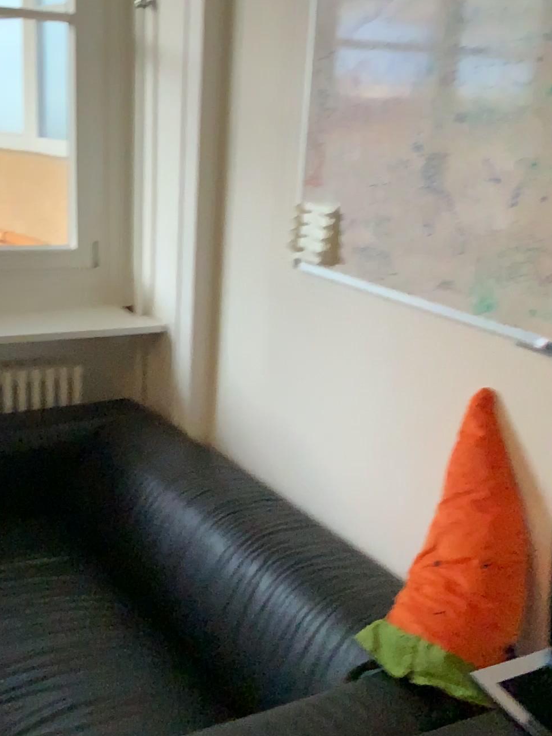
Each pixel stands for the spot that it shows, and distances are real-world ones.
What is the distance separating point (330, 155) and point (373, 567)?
927 mm

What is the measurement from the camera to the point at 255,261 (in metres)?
2.46

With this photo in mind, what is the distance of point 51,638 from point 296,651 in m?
0.56

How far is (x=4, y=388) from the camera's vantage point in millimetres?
2853

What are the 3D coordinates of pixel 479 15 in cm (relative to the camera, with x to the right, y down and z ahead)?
(36, -62, 163)

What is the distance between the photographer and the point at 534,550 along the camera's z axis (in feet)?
5.10

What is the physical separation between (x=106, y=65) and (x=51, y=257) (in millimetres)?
790

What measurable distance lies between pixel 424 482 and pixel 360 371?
1.00 ft

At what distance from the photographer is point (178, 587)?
2.19m

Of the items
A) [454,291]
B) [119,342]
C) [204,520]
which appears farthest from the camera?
[119,342]

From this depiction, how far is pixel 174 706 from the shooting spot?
1.78 meters

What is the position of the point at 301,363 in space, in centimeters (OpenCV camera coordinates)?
(6, -1, 229)

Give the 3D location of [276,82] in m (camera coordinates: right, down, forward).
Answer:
(0.00, -0.71, 2.29)

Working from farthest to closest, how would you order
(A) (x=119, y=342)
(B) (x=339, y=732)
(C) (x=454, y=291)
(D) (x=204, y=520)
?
(A) (x=119, y=342), (D) (x=204, y=520), (C) (x=454, y=291), (B) (x=339, y=732)

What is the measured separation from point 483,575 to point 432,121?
2.80 feet

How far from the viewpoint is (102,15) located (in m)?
3.31

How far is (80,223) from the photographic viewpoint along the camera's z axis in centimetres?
355

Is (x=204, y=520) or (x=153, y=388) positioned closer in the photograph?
(x=204, y=520)

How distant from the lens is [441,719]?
140 centimetres

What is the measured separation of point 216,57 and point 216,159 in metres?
0.27

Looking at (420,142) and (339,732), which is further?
(420,142)

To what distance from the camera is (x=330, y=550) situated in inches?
78.0
